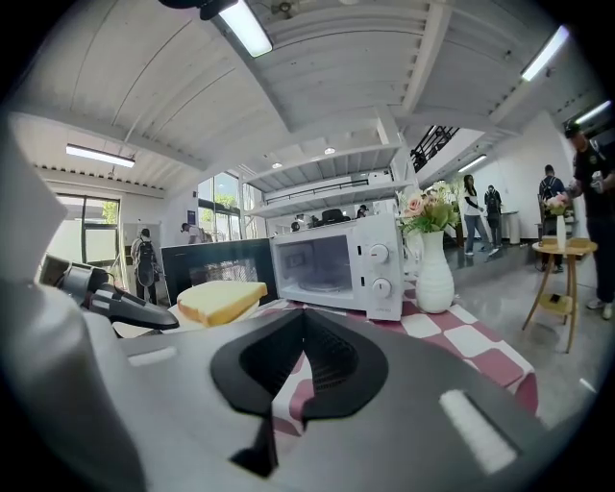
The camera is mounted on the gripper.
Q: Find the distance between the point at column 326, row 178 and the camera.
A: 1.997 meters
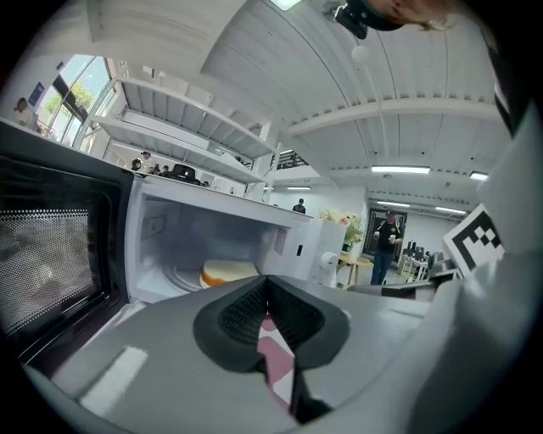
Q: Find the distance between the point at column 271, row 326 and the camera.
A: 0.224 meters
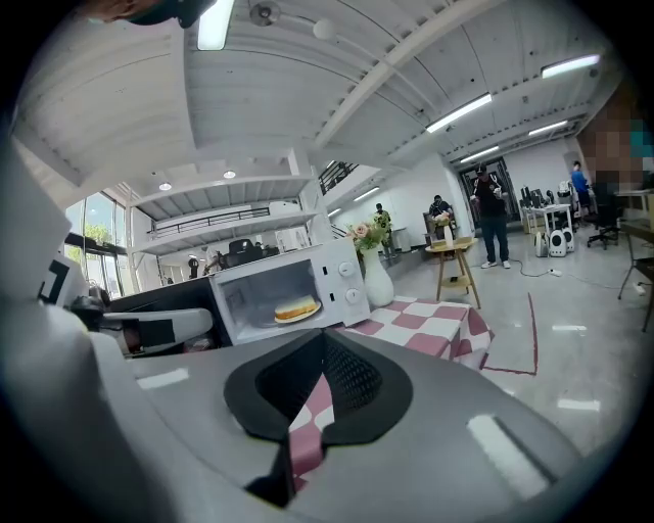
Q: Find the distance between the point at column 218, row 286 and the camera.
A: 0.386 meters
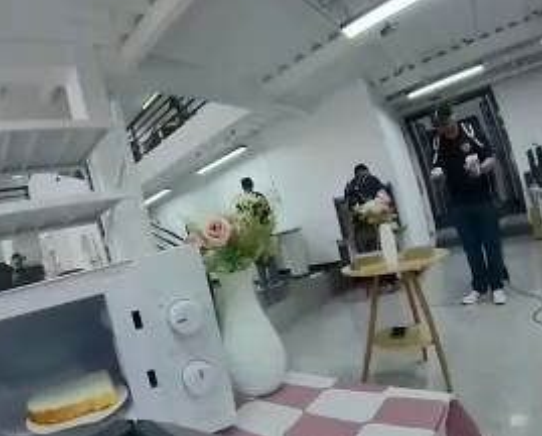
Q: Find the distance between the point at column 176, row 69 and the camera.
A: 2.863 meters
